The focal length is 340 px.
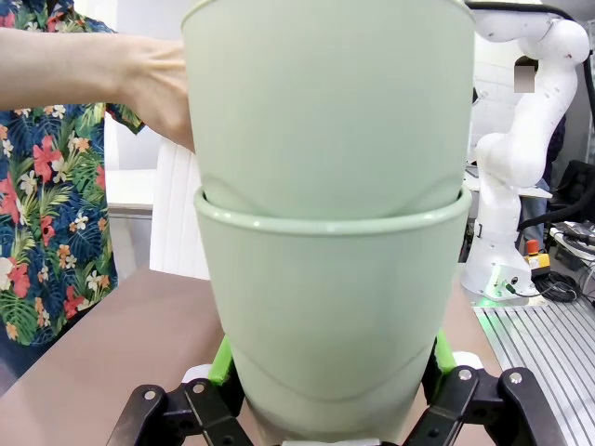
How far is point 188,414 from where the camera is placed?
3.37 inches

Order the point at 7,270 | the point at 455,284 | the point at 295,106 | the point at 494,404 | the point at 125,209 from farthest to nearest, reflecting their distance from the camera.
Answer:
the point at 125,209 > the point at 455,284 > the point at 7,270 > the point at 494,404 > the point at 295,106

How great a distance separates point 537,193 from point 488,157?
136.2 cm

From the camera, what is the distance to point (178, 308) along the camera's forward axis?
0.494 metres

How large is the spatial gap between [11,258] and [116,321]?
0.200 m

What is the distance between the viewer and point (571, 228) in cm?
88.2

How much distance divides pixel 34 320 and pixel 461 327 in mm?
671

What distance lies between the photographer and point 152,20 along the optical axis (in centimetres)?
183.6

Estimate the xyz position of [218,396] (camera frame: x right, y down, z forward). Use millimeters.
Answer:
(-24, 51, 92)

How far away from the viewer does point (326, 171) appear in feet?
0.210

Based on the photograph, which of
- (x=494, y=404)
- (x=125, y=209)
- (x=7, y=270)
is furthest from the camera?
(x=125, y=209)

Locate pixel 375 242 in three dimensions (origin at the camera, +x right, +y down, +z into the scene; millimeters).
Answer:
(15, 3, 67)

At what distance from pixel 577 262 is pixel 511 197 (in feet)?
1.558

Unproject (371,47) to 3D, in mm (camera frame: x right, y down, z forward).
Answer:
(13, -32, 54)

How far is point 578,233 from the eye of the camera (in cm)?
83.0

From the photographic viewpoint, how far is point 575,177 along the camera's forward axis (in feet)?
6.658

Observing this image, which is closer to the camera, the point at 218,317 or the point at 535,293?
the point at 218,317

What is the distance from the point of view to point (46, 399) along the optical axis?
0.922 ft

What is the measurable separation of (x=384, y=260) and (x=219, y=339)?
0.406m

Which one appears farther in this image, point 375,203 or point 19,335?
point 19,335

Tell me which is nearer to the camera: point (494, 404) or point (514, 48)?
point (494, 404)

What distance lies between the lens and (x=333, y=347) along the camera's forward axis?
7.9cm

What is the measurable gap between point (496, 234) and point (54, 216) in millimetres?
917
